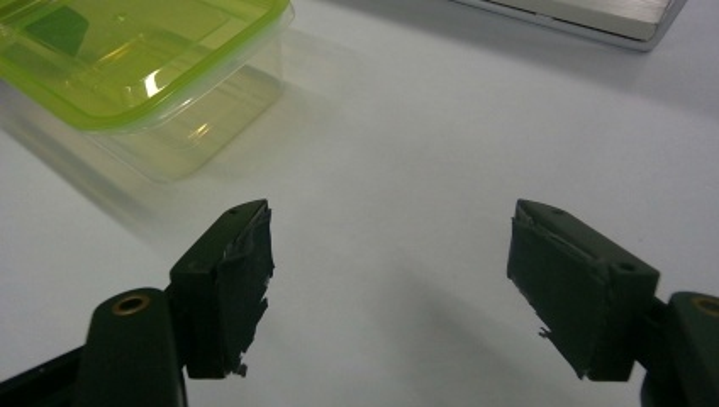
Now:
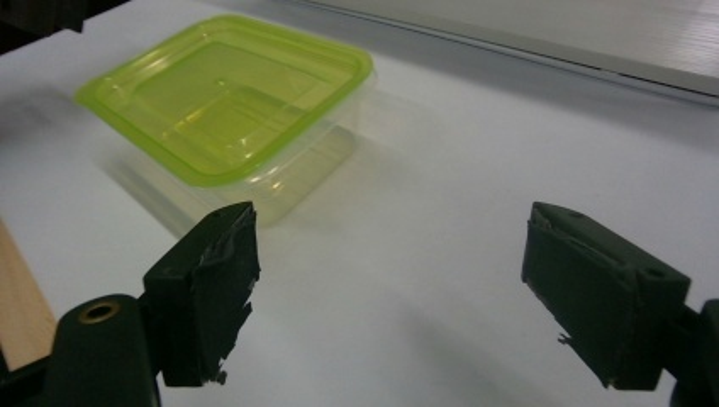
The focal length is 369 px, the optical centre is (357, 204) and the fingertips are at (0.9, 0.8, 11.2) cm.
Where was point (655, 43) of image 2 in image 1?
out of view
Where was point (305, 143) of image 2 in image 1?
[211, 83]
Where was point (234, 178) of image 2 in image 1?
[130, 121]
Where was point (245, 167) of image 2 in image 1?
[141, 108]
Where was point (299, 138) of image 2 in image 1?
[204, 77]
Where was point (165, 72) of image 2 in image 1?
[57, 8]
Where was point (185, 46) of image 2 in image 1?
out of view
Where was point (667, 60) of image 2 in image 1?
[597, 3]
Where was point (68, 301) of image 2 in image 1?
out of view
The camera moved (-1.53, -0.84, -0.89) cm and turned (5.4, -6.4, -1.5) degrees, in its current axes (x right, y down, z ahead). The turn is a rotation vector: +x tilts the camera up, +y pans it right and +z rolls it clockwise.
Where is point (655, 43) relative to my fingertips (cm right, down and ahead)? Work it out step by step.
Same point in image 1: out of view, so can't triangulate
Depth ≈ 21.8 cm
Right of the camera = (x - centre x) × depth / focal length = (655 - 357) × 21.8 / 369 = 17.6 cm
Down from the camera = (y - centre y) × depth / focal length = (43 - 204) × 21.8 / 369 = -9.5 cm
Offset = (right, down, depth) - fingertips = (17.6, -9.5, 21.8) - (0.9, 0.8, 11.2) = (16.7, -10.3, 10.6) cm
Would the fingertips close on that exact spot? no
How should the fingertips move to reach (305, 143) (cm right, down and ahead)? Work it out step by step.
Same point in image 1: (211, 83)
Lens distortion: small
Without the rotation = (211, 83) rotated by (-5.4, 6.4, 1.5) degrees = (262, 121)
Parallax in x = 262 - 305 = -43 px
Pixels from centre = 262 - 357 = -95 px
Depth = (focal length × move right - pixels from centre × move ahead) / parallax = (369 × (-1.53) - (-95) × (-0.89)) / (-43) = (-564.57 - 84.55) / (-43) = -649.12 / (-43) = 15.1 cm
Right of the camera = (x - centre x) × depth / focal length = (305 - 357) × 15.1 / 369 = -2.1 cm
Down from the camera = (y - centre y) × depth / focal length = (143 - 204) × 15.1 / 369 = -2.5 cm
Offset = (right, down, depth) - fingertips = (-2.1, -2.5, 15.1) - (0.9, 0.8, 11.2) = (-3.0, -3.3, 3.9) cm
Would the fingertips close on that exact spot? no
